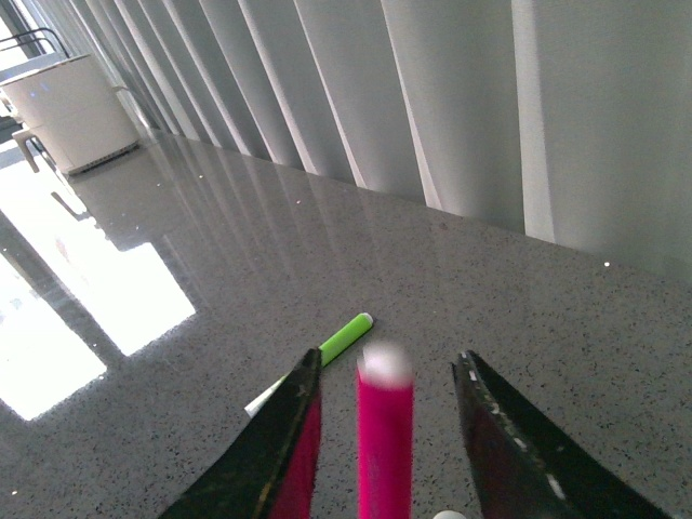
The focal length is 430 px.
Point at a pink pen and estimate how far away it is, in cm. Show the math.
Position in the image: (386, 439)
Edges: (357, 429), (412, 429)
Size in pixels = 412 − 357 = 55 px
Actual size ≈ 1.4 cm
Distance from the camera = focal length × actual size ÷ size in pixels = 430 × 1.4 ÷ 55 = 10.9 cm
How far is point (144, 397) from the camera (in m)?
0.398
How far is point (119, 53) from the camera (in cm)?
127.2
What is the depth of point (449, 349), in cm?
35.1
